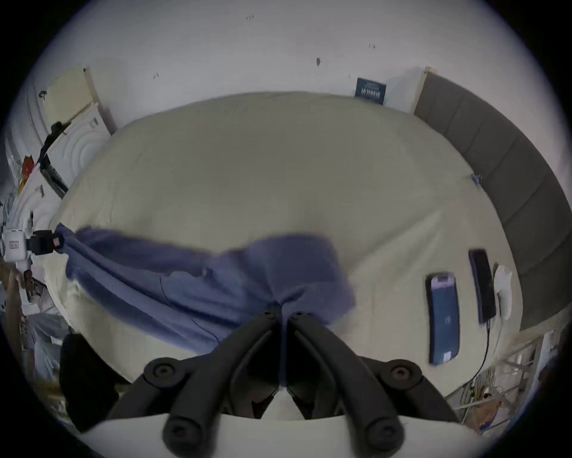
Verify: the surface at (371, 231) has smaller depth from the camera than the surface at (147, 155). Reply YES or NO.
YES
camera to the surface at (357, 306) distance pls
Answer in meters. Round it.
0.19 metres
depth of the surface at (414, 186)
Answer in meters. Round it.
0.30 metres
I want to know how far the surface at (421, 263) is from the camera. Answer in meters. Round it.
0.22 metres
